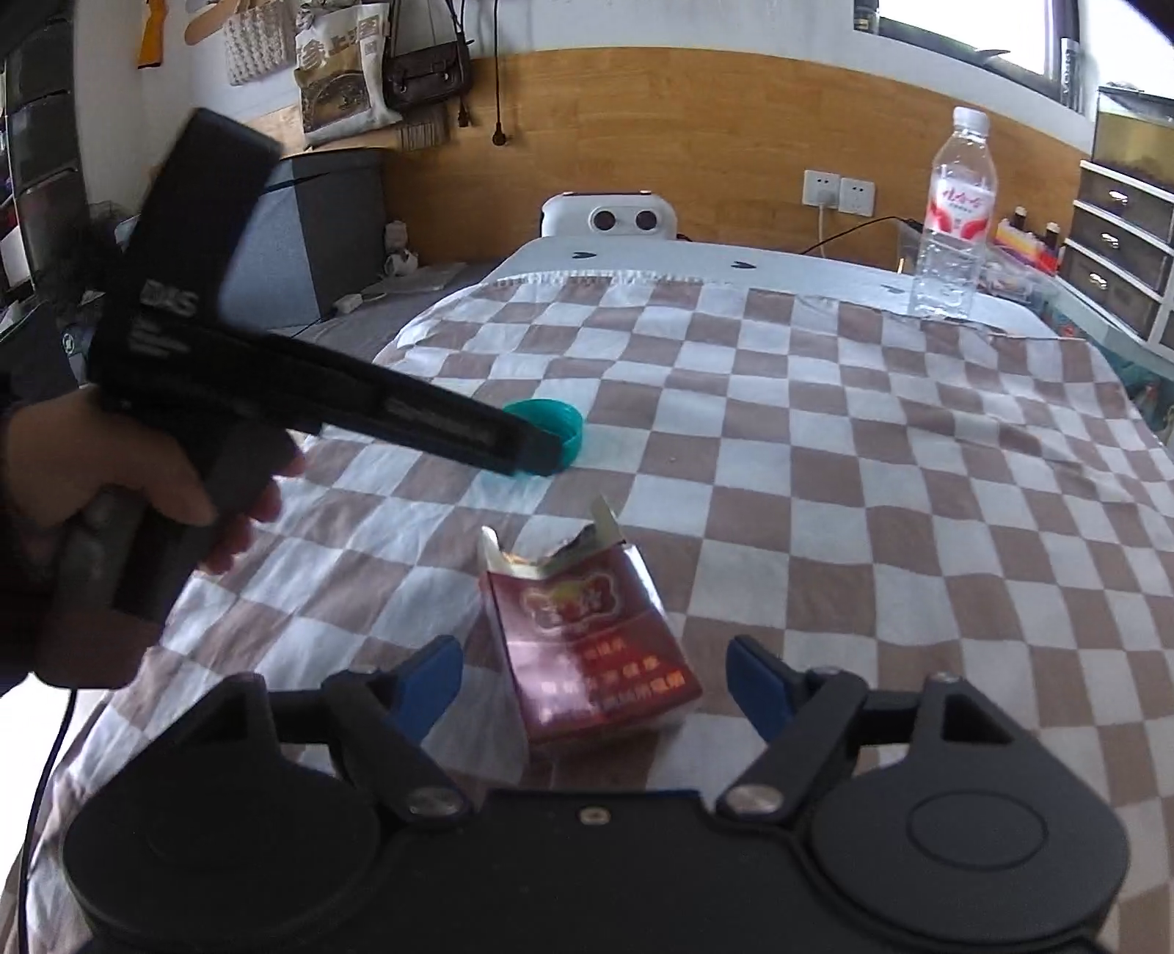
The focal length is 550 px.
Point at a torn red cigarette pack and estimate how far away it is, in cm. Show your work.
Position in the image: (587, 630)
Edges: (502, 650), (659, 598)
Size in pixels = sqrt((659 - 502)**2 + (650 - 598)**2) = 165 px
Real size ~ 5.4 cm
Depth = focal length * real size / size in pixels = 550 * 5.4 / 165 = 18.0 cm
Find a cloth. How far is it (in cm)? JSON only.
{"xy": [880, 478], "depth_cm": 25.8}
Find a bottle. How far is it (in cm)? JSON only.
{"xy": [954, 219], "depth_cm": 33.3}
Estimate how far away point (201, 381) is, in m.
0.107
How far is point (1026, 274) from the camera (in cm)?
75.6
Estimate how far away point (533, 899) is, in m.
0.042
